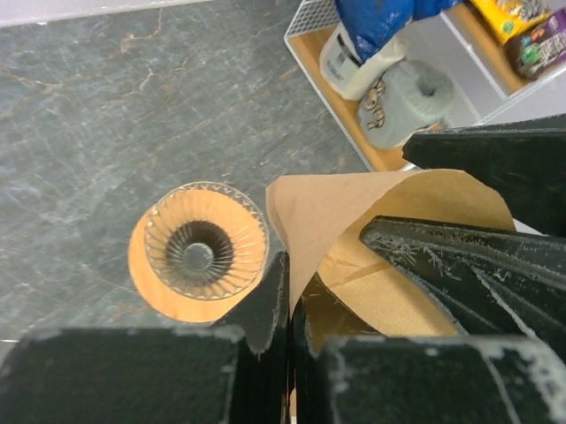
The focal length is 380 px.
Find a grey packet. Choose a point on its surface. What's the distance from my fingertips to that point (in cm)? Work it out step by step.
Where the fingertips would meet: pixel (292, 260), depth ≈ 14.9 cm
Grey packet: pixel (407, 101), depth ≈ 53.7 cm
Forward = object depth - fingertip depth = 53.7 - 14.9 = 38.8 cm
Right of the fingertips ≈ 15.7 cm
Down from the fingertips ≈ -17.6 cm
Distance = √(forward² + right² + down²) = √(38.8² + 15.7² + (-17.6)²) = 45.4 cm
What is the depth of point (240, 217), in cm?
36.3
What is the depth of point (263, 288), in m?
0.10
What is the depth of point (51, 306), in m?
0.41
